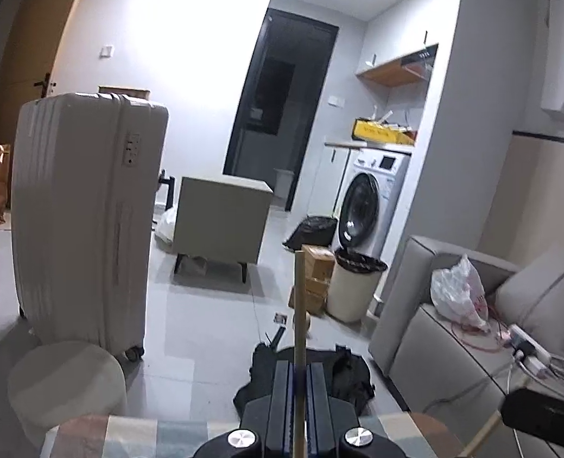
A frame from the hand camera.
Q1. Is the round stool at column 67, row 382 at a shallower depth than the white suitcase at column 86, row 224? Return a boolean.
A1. True

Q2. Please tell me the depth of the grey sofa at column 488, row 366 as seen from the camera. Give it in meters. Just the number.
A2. 0.648

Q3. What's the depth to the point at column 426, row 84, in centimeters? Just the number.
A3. 239.4

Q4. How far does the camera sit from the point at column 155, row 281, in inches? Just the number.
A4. 57.3

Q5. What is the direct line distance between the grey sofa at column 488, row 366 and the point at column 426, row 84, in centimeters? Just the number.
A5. 241.9

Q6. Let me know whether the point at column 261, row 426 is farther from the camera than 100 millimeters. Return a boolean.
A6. False

